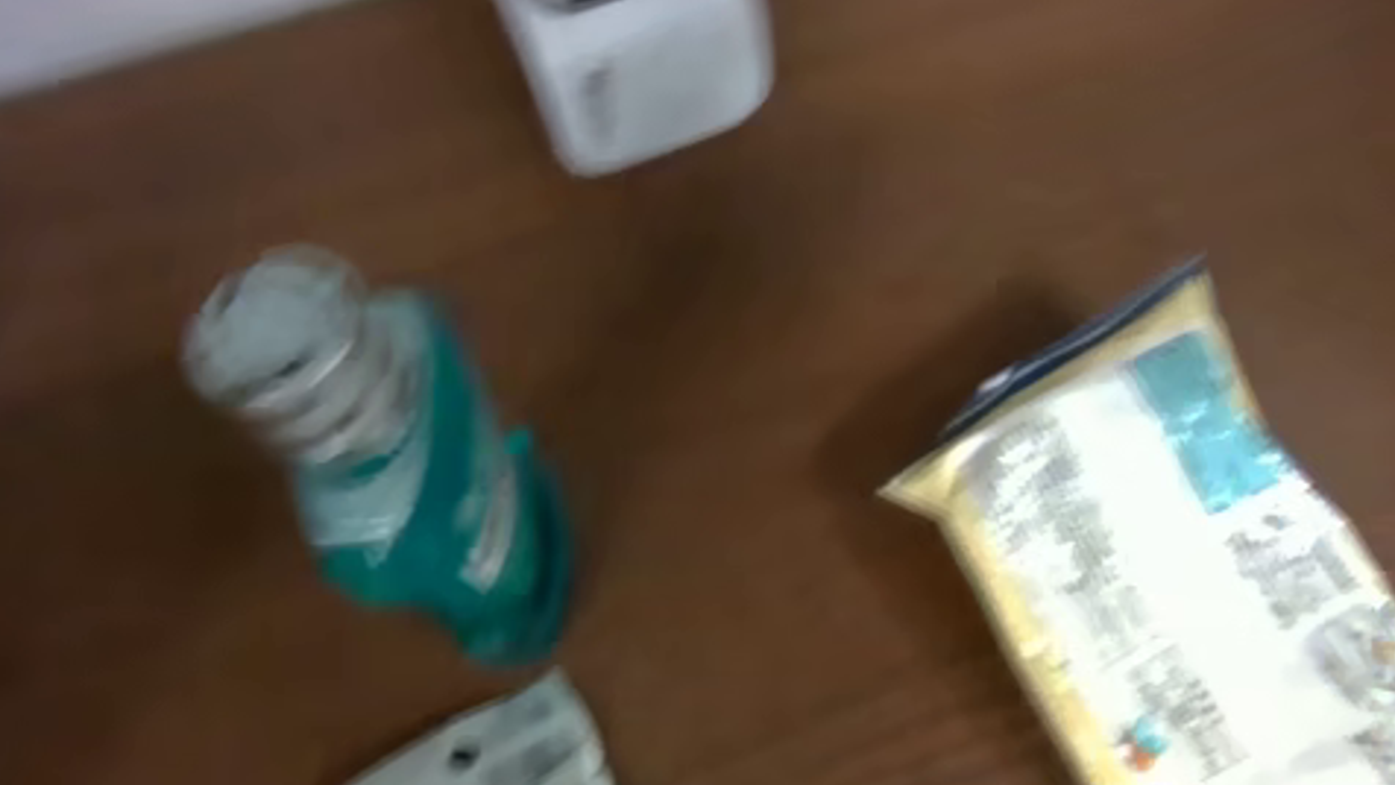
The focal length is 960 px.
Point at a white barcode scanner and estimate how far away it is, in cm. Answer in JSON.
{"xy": [649, 62], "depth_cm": 36.1}
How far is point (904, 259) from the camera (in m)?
0.391
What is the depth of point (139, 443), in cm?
35.6
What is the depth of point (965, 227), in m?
0.397
